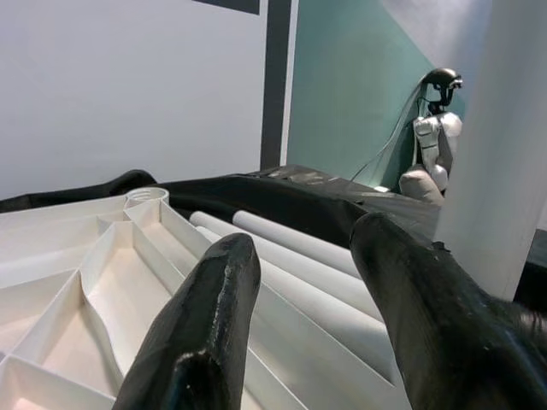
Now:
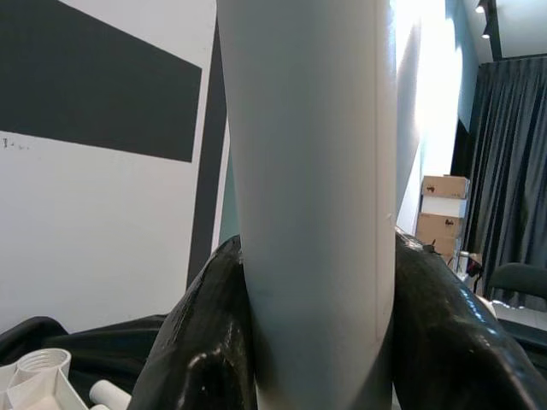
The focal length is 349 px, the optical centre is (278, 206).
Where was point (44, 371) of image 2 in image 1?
[149, 201]
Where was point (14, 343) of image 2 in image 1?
[119, 185]
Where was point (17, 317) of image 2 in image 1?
[117, 168]
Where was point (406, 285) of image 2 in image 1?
on the gripper
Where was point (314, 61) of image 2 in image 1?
out of view
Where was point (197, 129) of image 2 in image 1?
out of view
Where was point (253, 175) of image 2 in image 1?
moved
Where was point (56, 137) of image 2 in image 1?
out of view
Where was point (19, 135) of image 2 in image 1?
out of view
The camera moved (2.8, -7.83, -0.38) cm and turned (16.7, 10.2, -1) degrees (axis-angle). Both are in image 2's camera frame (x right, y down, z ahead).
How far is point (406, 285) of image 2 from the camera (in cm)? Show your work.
In image 1: it moves with the camera, so can't triangulate
Depth ≈ 6.4 cm
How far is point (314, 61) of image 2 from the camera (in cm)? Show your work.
In image 1: out of view, so can't triangulate
Depth ≈ 5.5 cm
